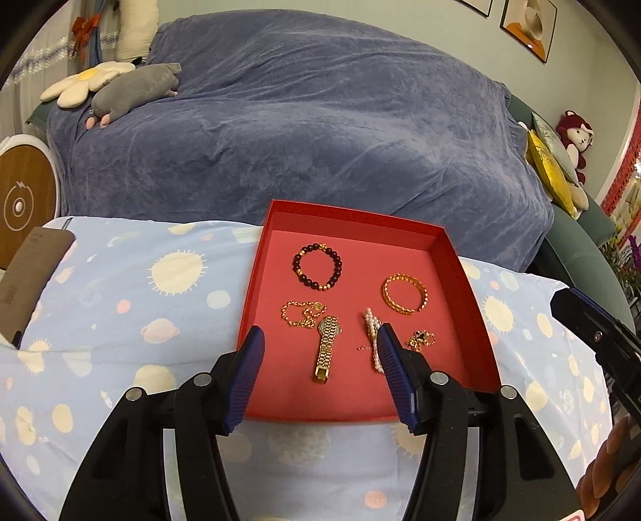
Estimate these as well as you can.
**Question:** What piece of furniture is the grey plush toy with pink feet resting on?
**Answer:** Sofa

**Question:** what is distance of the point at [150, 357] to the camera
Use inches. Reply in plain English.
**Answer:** From the viewpoint of this photo, the point at [150, 357] is 7.2 inches away.

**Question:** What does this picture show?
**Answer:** Black gripper jaws reach toward a red tray of jewellery on a pale blue patterned cloth, with a sofa under a blue-grey cover and some plush toys behind it.

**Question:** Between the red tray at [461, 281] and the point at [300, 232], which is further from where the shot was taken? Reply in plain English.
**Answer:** Measured from the camera, the farther of the point at [300, 232] and the red tray at [461, 281] is the point at [300, 232].

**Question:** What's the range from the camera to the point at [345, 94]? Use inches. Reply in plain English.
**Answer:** From where the picture was taken, the point at [345, 94] is about 32.1 inches away.

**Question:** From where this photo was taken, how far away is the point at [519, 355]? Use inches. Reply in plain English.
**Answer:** The distance between the lens and the point at [519, 355] is 10.1 inches.

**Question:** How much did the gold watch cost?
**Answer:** The photo doesn't show what the watch cost, so I can't tell.

